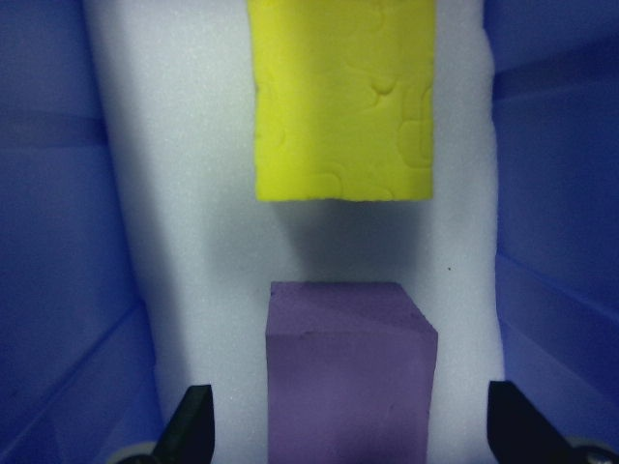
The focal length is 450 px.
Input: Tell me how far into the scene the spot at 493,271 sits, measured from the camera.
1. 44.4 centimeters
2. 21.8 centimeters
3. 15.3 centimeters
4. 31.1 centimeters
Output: 2
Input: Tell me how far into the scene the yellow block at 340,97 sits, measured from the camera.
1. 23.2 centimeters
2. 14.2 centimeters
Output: 2
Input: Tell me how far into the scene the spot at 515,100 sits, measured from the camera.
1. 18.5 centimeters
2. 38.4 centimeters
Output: 1
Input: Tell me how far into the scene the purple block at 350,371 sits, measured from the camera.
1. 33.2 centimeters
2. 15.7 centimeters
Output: 2
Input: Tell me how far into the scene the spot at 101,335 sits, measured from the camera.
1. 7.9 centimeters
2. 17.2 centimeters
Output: 2
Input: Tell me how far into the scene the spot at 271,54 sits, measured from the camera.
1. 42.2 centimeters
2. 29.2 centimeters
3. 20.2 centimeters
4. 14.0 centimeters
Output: 4
